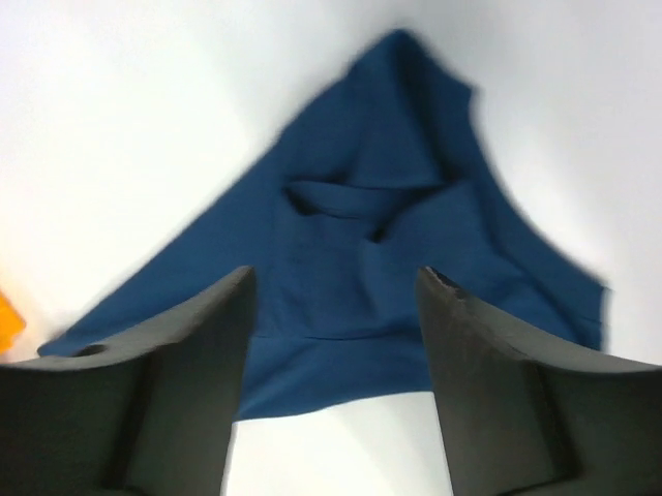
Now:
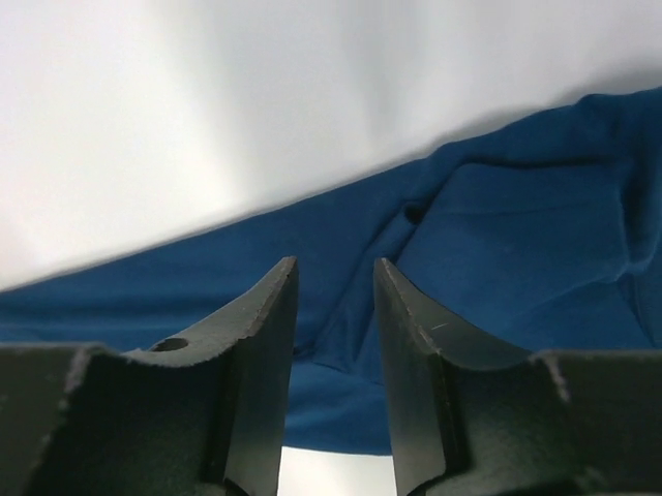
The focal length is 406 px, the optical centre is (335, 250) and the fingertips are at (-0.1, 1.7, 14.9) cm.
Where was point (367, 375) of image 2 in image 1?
[305, 331]
